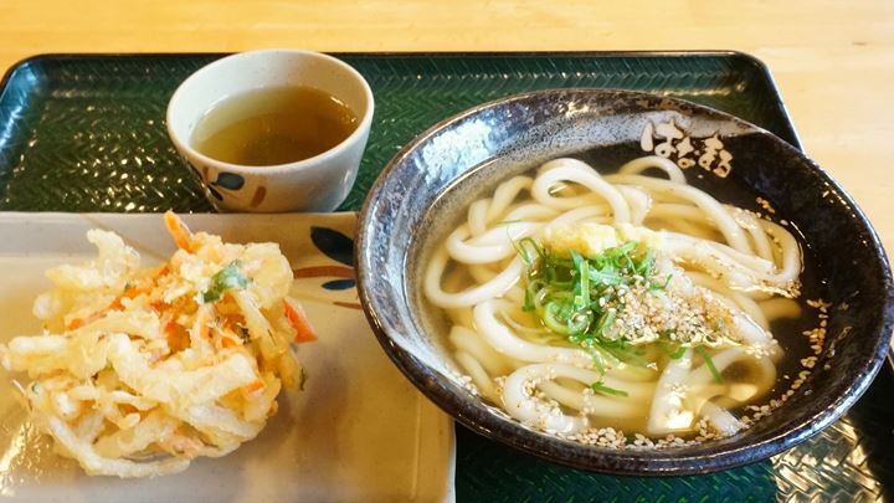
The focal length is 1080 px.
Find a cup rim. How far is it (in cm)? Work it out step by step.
Pixel: (284, 165)
Opposite edges: (165, 123), (374, 108)
Size in the image = √((374 - 165)² + (123 - 108)²) = 210 px
Physical size ≈ 8.9 cm
Distance from the camera = focal length × physical size / size in the image = 1080 × 8.9 / 210 = 45.8 cm
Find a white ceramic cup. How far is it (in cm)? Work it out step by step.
Pixel: (288, 176)
Opposite edges: (169, 112), (363, 147)
Size in the image = √((363 - 169)² + (147 - 112)²) = 197 px
Physical size ≈ 8.7 cm
Distance from the camera = focal length × physical size / size in the image = 1080 × 8.7 / 197 = 47.7 cm
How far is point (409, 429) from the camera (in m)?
0.41
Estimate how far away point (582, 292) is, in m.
0.42
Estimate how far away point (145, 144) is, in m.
0.54
